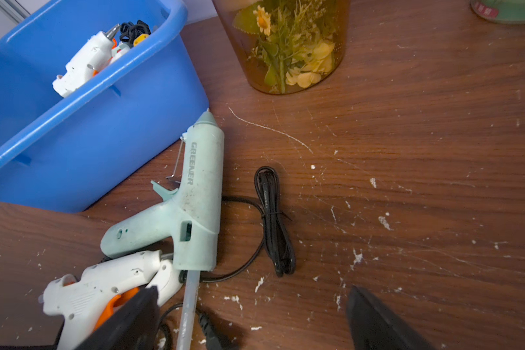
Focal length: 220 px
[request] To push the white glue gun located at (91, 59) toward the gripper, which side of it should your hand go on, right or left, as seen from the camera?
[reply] Left
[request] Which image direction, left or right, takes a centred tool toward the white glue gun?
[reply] Left
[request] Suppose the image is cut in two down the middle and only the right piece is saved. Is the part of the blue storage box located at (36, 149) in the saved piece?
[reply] No
